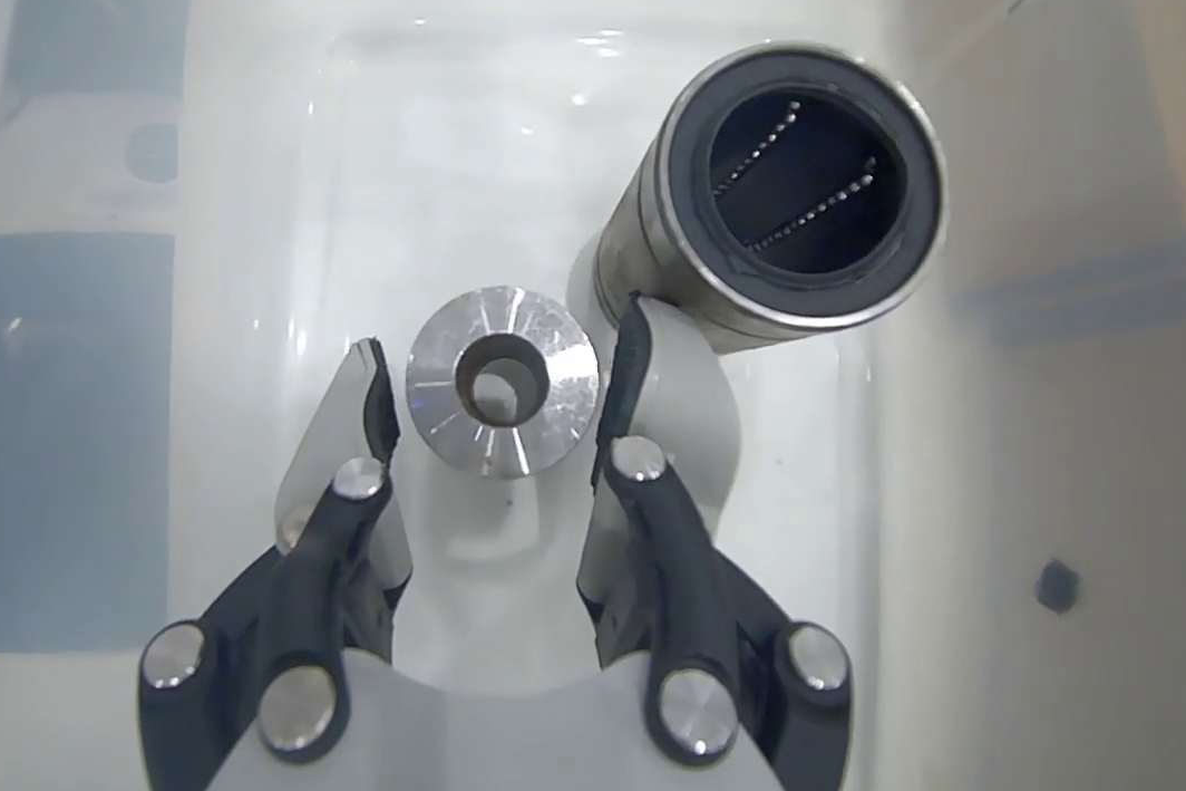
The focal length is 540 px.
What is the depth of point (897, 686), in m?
0.137
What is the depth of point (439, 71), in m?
0.165
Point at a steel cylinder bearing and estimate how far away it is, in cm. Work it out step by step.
Pixel: (651, 230)
Edges: (649, 147), (911, 293)
Apparent size = √((911 − 649)² + (293 − 147)²) = 300 px
Real size ≈ 5.0 cm
Distance from the camera = focal length × real size ÷ apparent size = 540 × 5.0 ÷ 300 = 9.0 cm
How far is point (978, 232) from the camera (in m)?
0.121
